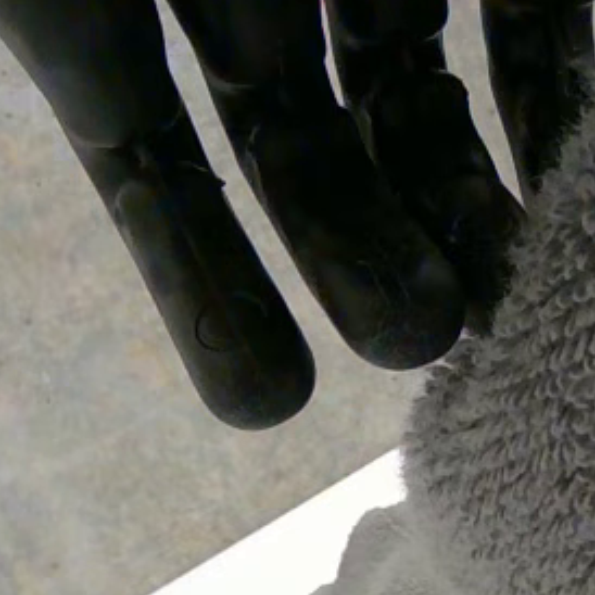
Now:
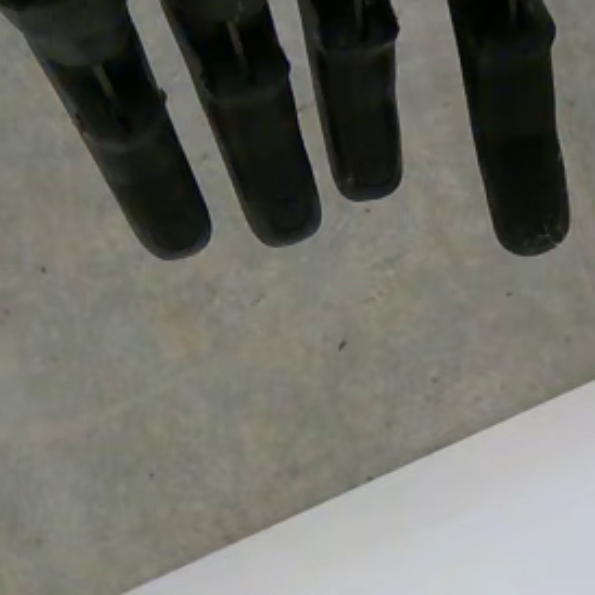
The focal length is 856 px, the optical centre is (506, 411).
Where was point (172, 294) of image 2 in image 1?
[148, 329]
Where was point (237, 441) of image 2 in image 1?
[223, 455]
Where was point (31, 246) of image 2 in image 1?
[14, 301]
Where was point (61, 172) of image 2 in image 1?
[33, 231]
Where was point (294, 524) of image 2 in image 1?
[283, 523]
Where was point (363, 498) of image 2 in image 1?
[343, 492]
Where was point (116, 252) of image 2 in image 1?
[92, 298]
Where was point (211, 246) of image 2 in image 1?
hidden
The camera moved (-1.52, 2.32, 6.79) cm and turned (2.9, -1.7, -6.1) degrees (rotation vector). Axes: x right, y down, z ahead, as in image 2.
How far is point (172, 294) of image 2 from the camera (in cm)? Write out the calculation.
Same point in image 1: (148, 329)
Lens distortion: small
Without the rotation = (148, 329) rotated by (-2.9, 1.7, 6.1) degrees = (187, 338)
Disparity in y = 338 - 294 = 44 px
Pixels from centre = 338 - 411 = -73 px
Depth = (focal length * move down - pixels from centre * move ahead) / disparity = (856 * 2.32 - (-73) * 6.79) / 44 = (1985.92 - (-495.67)) / 44 = 2481.59 / 44 = 56.4 cm
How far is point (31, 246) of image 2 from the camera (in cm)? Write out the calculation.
Same point in image 1: (14, 301)
Lens distortion: small
Without the rotation = (14, 301) rotated by (-2.9, 1.7, 6.1) degrees = (62, 297)
Disparity in y = 297 - 246 = 51 px
Pixels from centre = 297 - 411 = -114 px
Depth = (focal length * move down - pixels from centre * move ahead) / disparity = (856 * 2.32 - (-114) * 6.79) / 51 = (1985.92 - (-774.06)) / 51 = 2759.98 / 51 = 54.1 cm
